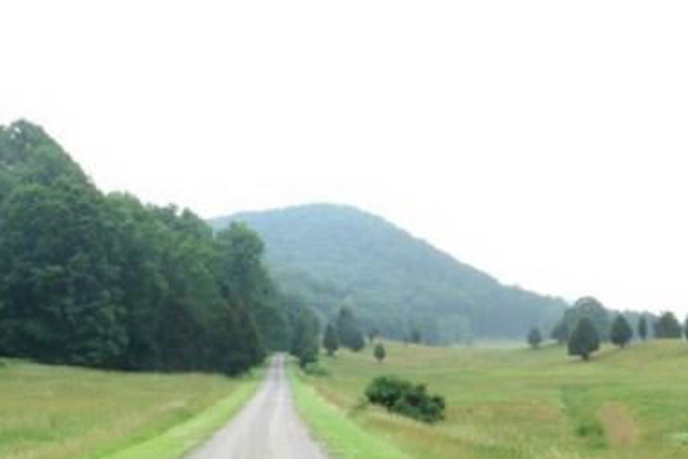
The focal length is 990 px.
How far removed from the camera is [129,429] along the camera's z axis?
36.1 meters

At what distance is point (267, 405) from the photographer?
56202 mm

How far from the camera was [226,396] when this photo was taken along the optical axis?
67782 mm

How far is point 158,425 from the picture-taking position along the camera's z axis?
39.3 metres

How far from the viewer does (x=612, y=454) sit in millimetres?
33547

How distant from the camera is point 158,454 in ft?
85.3

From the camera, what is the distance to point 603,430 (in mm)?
46847

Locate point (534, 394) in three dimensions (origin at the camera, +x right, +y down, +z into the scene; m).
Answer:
(14.50, 12.75, 76.24)

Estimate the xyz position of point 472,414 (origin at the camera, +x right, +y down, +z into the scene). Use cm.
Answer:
(744, 1083, 5753)

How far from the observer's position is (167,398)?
57.4 m

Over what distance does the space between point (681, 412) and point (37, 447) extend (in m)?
34.3

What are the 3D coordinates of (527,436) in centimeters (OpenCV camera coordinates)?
(767, 876, 4172)

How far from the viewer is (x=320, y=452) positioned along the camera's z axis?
1108 inches
